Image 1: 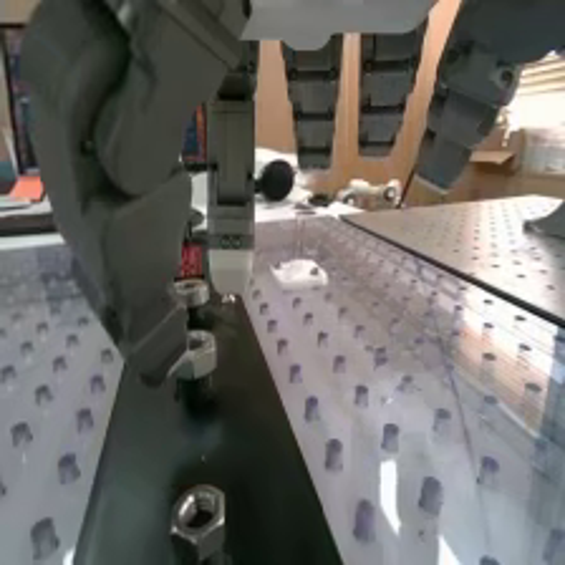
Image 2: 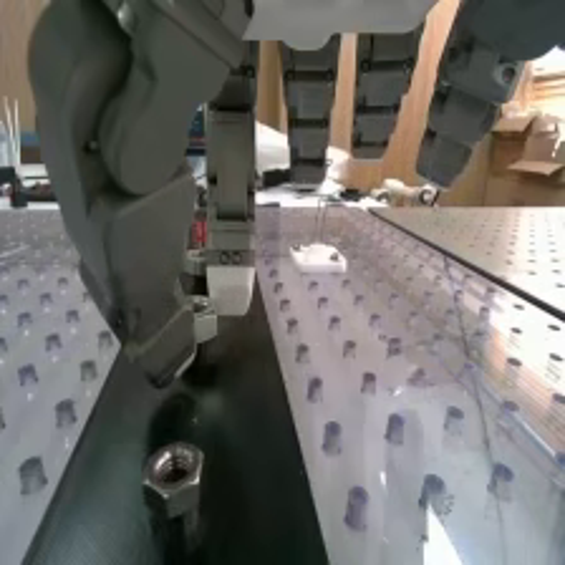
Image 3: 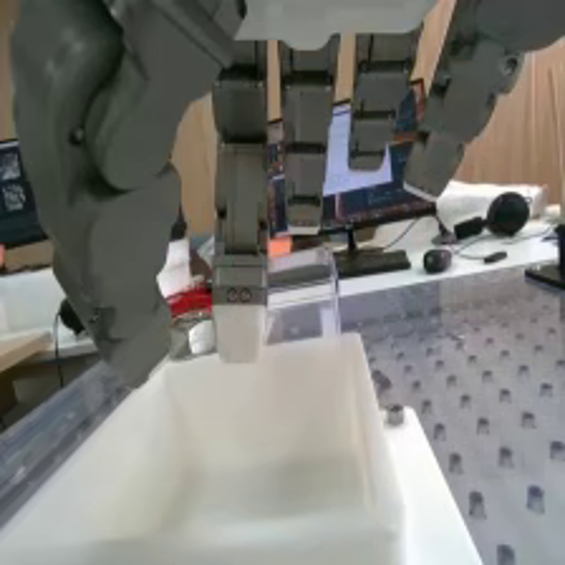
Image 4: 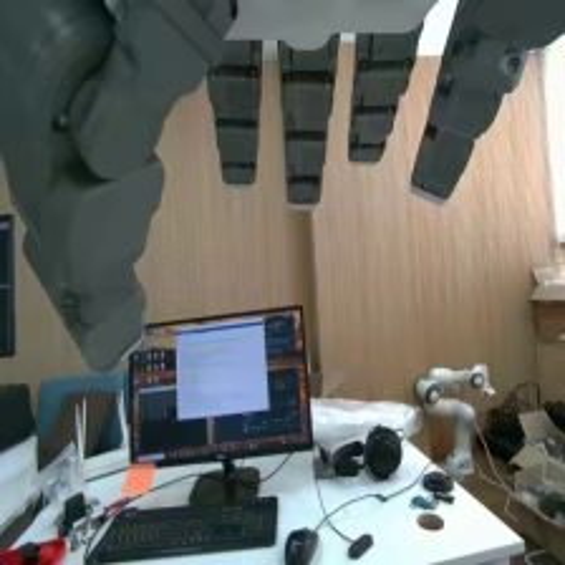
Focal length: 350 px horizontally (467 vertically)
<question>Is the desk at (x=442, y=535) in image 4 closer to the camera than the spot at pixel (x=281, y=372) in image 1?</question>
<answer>no</answer>
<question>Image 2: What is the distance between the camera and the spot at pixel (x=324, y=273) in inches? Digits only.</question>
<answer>10.3</answer>
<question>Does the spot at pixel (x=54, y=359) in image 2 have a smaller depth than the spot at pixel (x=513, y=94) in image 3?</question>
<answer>yes</answer>
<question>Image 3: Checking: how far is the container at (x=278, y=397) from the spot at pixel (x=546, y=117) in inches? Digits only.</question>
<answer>116.0</answer>
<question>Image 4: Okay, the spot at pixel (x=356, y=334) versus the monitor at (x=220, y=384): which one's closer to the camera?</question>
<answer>monitor at (x=220, y=384)</answer>
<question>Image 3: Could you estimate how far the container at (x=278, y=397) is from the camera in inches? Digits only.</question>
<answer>7.2</answer>
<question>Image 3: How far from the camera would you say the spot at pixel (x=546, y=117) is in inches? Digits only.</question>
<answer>92.5</answer>
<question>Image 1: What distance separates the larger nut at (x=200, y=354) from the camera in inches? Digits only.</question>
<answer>5.5</answer>
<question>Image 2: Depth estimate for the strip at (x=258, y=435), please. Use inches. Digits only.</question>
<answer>4.3</answer>
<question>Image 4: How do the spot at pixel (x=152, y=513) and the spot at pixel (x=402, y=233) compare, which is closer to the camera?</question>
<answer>spot at pixel (x=152, y=513)</answer>
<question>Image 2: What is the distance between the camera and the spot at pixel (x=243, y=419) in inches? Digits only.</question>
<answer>4.6</answer>
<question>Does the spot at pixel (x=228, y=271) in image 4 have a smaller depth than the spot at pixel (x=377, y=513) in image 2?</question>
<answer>no</answer>
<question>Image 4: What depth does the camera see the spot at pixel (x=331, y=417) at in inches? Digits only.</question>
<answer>42.6</answer>
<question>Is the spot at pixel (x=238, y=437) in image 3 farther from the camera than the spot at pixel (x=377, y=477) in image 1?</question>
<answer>yes</answer>
